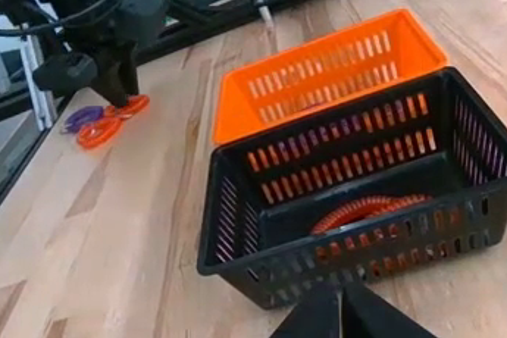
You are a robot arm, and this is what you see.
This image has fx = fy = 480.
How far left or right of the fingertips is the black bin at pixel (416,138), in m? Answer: 0.064 m right, roughly.
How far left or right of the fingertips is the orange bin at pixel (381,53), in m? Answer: 0.056 m right, roughly.
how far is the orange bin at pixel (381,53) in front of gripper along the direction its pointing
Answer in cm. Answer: Still 30.2 cm.
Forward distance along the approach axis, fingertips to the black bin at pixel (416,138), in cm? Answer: 20.0 cm forward.
